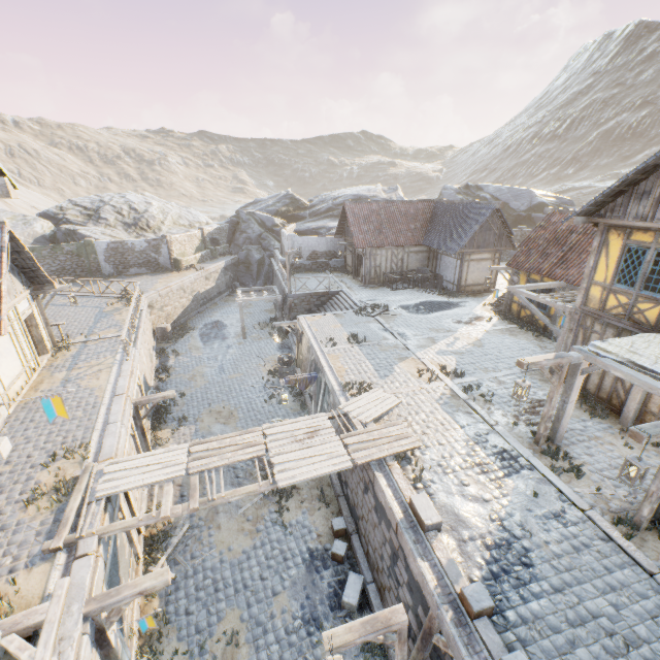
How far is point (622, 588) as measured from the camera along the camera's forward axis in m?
6.25

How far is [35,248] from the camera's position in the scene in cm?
2648

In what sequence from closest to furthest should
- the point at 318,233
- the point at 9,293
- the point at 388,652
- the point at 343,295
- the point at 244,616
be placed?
the point at 388,652 → the point at 244,616 → the point at 9,293 → the point at 343,295 → the point at 318,233

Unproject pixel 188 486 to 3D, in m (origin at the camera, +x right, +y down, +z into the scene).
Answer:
(-5.36, 5.91, 12.48)

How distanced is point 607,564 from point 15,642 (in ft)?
35.5

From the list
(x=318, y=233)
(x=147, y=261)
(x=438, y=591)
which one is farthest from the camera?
(x=318, y=233)

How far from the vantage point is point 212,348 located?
23.3 meters

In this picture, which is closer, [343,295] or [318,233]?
[343,295]

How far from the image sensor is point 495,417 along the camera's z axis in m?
10.9

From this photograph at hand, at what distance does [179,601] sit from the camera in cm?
898

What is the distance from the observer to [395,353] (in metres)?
15.2

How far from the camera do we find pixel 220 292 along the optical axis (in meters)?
33.6

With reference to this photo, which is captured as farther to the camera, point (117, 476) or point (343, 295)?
point (343, 295)

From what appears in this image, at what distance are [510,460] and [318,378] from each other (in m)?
8.65

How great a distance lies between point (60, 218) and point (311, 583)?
39304mm

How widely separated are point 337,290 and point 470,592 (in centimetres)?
2032

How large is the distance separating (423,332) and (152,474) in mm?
13433

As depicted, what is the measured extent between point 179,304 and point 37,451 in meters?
18.8

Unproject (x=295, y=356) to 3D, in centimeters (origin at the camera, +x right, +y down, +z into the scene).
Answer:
(-227, 173, 2166)

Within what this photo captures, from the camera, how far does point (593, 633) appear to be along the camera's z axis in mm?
5625

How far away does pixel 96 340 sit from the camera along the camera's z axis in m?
16.8

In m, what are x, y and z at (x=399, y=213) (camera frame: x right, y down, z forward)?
(5.51, -9.18, 26.12)

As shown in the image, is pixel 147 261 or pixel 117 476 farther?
pixel 147 261
